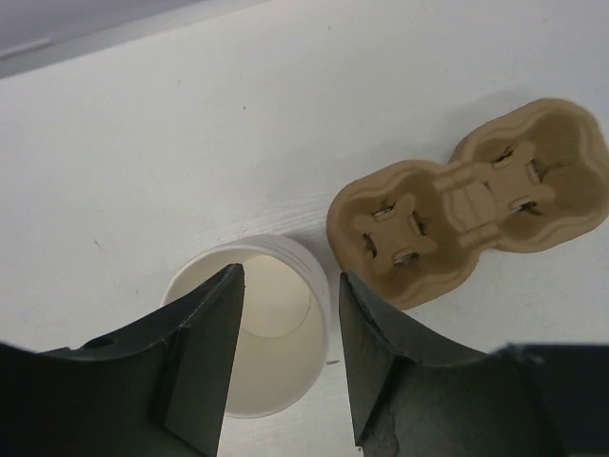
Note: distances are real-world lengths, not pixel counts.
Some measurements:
<question>Quick check: how far is the spot at <95, 421> from the spot at <70, 324>?</question>
<answer>about 38.2cm</answer>
<question>Order the spot at <95, 421> and the spot at <476, 53> by distance to the camera: which is closest?</question>
<answer>the spot at <95, 421></answer>
<question>So how far away from us is the spot at <70, 324> in this picture?</question>
<answer>about 37.0cm</answer>
<question>Is the spot at <142, 301> less than 87cm away from where the picture was taken?</question>
<answer>yes</answer>
<question>Which is closest to the camera between the spot at <586, 199> and the spot at <498, 320>?</question>
<answer>the spot at <586, 199></answer>
<question>Give me the range from the camera to the spot at <160, 197>.</question>
<answer>about 36.6cm</answer>
